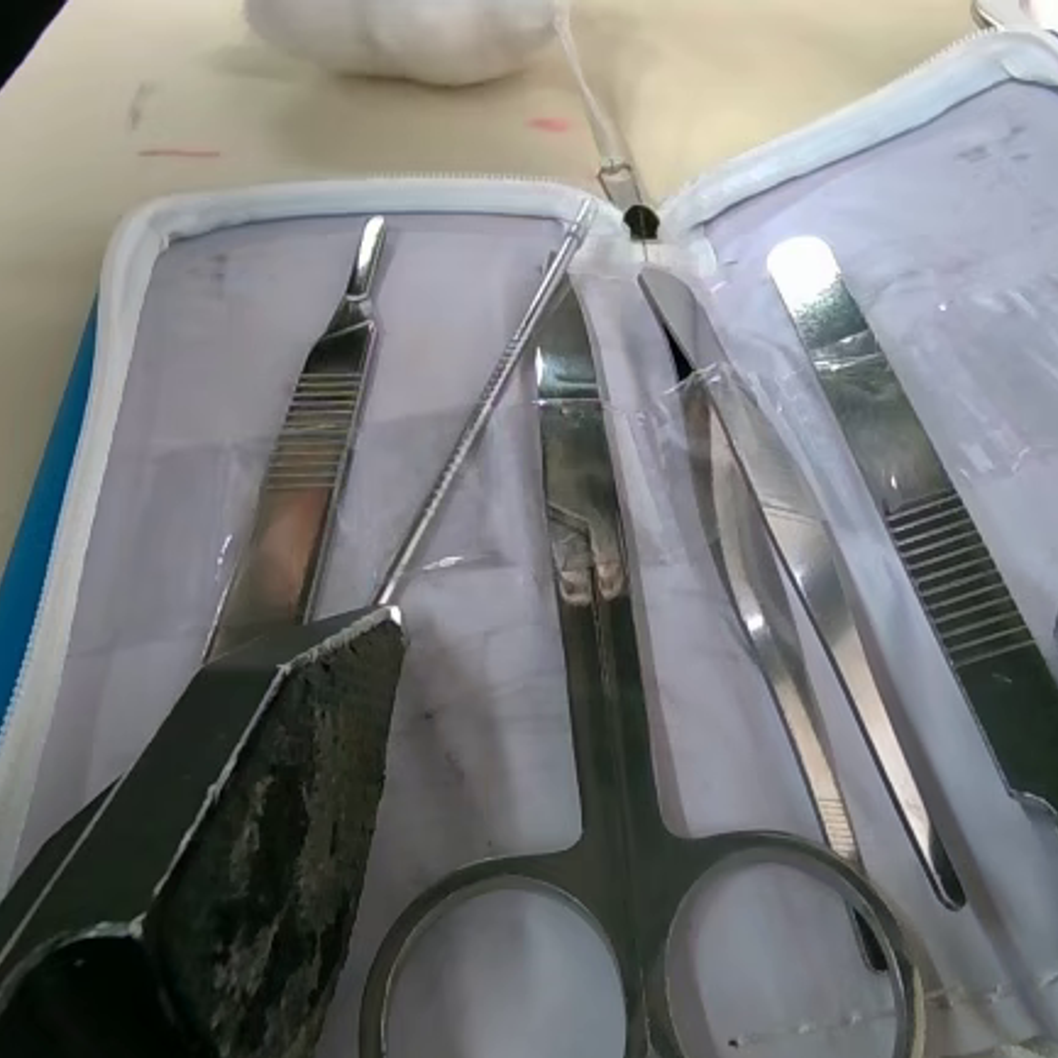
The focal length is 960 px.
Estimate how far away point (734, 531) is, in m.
0.11
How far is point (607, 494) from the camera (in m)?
0.12
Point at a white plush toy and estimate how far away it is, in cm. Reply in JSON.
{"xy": [441, 42], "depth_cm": 20.6}
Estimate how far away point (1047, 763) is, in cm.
9.1
